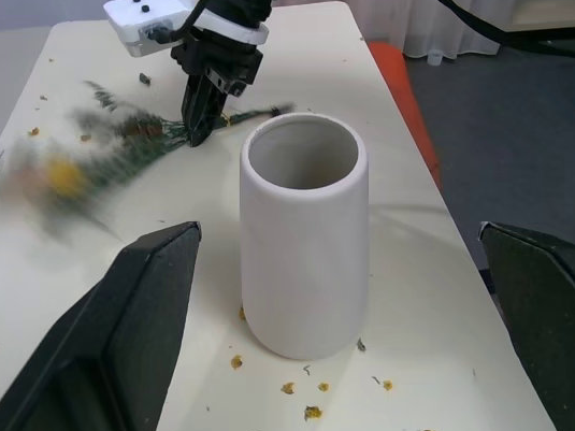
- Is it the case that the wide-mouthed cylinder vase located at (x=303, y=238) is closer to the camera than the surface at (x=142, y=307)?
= No
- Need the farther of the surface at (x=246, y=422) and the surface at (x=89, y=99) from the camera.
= surface at (x=89, y=99)
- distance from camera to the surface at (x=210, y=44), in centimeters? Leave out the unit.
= 32.8
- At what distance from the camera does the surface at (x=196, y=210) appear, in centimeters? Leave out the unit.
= 34.8
